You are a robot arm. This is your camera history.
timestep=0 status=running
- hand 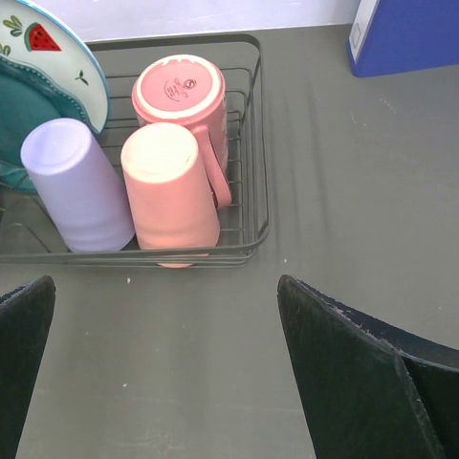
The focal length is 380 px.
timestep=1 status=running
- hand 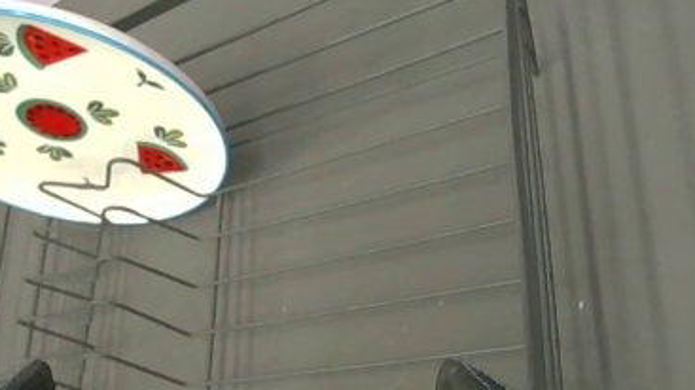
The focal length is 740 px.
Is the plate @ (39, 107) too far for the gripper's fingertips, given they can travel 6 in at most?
Yes.

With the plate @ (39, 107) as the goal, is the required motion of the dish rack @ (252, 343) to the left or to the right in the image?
left

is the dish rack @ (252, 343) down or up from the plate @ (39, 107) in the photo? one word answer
down

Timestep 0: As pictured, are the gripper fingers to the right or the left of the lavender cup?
right

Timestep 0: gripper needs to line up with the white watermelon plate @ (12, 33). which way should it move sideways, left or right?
left

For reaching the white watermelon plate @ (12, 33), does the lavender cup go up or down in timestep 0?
up

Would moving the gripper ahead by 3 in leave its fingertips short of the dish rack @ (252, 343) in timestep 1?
Yes.

